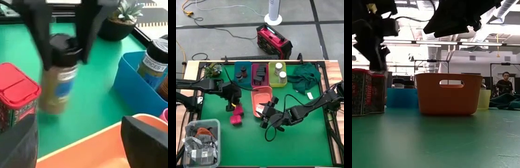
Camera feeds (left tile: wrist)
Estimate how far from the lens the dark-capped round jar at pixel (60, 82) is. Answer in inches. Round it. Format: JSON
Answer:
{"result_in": 11}
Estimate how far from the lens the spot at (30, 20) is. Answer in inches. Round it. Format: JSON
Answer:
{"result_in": 8}
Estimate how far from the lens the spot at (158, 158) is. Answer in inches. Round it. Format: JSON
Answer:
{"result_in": 3}
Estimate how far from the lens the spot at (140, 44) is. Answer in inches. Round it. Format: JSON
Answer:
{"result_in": 23}
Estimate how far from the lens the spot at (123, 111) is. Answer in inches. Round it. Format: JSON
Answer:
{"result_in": 15}
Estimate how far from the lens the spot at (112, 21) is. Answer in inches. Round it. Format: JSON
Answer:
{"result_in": 20}
